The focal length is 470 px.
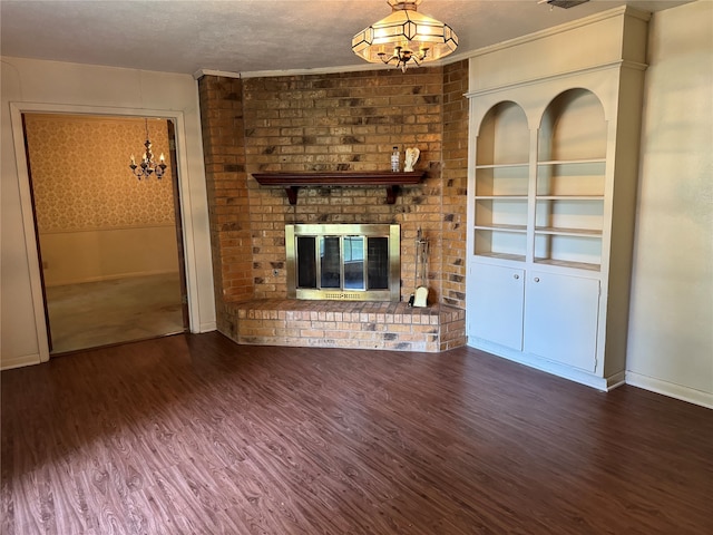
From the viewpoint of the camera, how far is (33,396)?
334cm

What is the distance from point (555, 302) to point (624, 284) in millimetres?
457

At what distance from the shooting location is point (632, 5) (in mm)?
2828

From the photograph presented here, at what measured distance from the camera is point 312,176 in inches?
163

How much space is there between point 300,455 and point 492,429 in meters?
1.12

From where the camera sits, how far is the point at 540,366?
363cm

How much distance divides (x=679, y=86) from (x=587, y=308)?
1491mm

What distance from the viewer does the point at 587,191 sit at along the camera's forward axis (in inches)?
135

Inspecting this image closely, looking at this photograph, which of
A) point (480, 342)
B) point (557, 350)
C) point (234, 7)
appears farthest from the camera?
point (480, 342)

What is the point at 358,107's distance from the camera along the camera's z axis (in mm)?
4230

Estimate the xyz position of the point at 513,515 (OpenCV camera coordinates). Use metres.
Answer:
(0.68, 1.07, 2.05)

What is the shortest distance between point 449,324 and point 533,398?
3.45 ft

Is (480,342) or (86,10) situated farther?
(480,342)

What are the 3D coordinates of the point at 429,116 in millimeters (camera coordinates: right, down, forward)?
(633, -1310, 4117)

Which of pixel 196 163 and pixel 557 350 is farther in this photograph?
pixel 196 163

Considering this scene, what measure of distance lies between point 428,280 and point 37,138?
19.6 ft

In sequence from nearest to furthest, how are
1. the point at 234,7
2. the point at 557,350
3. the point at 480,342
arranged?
the point at 234,7
the point at 557,350
the point at 480,342

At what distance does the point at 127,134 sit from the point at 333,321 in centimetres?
537

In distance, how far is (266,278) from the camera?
4.64 meters

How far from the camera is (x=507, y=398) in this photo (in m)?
3.17

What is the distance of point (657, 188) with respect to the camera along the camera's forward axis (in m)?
3.08

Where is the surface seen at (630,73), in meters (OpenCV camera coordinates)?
(1.72, -1.22, 2.98)

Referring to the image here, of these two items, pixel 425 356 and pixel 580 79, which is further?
pixel 425 356
